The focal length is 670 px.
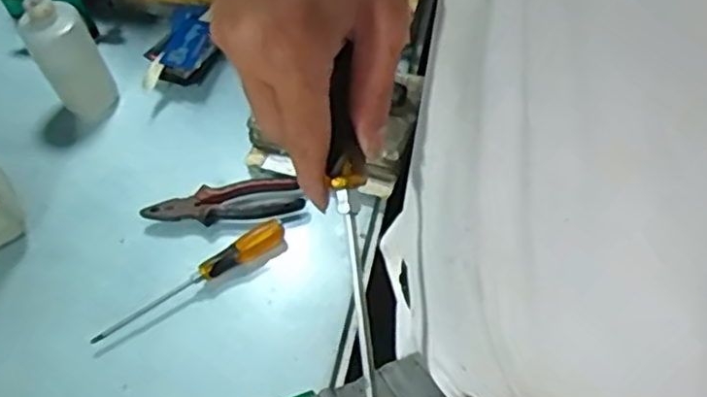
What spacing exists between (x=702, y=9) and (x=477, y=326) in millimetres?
188

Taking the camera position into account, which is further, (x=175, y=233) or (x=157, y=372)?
(x=175, y=233)

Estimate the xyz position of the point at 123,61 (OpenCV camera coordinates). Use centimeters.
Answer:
(-34.0, -20.2, 103.2)

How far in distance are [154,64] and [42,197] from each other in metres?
0.227

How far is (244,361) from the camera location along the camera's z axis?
740 millimetres

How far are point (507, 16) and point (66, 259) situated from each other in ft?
2.344

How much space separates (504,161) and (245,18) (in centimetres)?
12.0

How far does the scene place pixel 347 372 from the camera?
28.76 inches

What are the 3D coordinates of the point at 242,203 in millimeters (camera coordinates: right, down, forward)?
(-135, 7, 829)

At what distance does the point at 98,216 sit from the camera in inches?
33.62

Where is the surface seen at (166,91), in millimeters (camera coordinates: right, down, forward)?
(-260, -148, 963)

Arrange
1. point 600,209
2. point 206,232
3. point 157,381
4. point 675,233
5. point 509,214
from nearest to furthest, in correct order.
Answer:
point 675,233 < point 600,209 < point 509,214 < point 157,381 < point 206,232

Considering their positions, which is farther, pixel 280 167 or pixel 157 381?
pixel 280 167

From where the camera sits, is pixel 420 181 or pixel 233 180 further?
pixel 233 180

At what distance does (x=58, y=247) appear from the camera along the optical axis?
0.834 m

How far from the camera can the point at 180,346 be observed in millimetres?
758

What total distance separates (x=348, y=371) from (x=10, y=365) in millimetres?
373

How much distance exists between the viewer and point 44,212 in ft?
2.838

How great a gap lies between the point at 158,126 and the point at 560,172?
0.784 meters

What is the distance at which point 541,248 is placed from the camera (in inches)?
10.11

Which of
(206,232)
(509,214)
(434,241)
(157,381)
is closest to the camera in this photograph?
(509,214)

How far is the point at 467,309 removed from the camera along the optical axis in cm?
32.3

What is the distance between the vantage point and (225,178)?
87.9cm
